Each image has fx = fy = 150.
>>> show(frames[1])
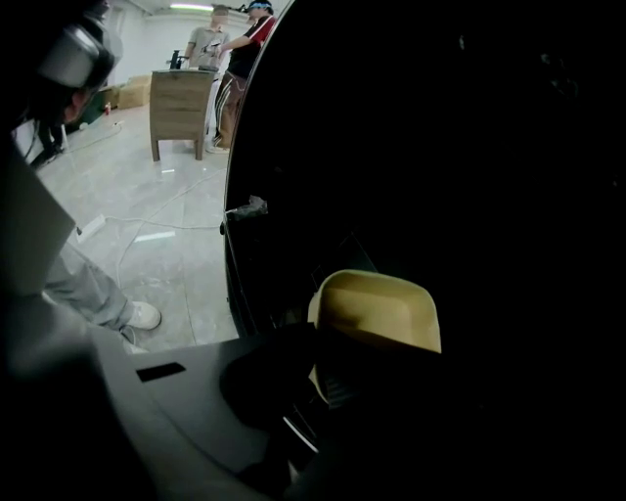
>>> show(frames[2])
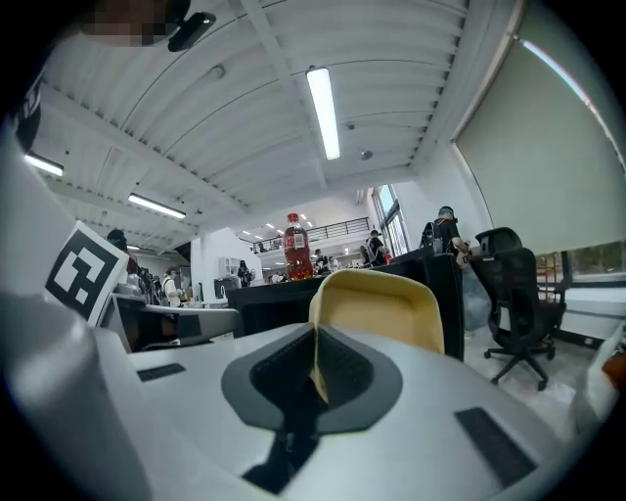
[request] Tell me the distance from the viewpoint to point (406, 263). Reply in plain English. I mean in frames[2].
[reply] 20.8 cm from the camera.
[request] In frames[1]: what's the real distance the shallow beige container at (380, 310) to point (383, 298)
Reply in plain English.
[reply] Close to 1.4 cm.
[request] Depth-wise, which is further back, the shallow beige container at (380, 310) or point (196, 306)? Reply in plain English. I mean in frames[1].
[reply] Farther: point (196, 306)
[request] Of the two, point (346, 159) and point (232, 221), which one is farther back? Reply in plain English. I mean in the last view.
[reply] I think point (232, 221).
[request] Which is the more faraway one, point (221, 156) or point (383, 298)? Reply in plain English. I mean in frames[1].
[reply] The farther one is point (221, 156).
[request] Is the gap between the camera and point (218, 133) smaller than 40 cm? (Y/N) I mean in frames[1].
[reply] N
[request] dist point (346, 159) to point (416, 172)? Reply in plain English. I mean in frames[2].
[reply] Approximately 145.3 cm.
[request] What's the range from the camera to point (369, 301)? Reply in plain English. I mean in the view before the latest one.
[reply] 14.9 cm from the camera.
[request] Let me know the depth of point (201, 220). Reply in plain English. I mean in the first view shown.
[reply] It's 71.6 cm away.
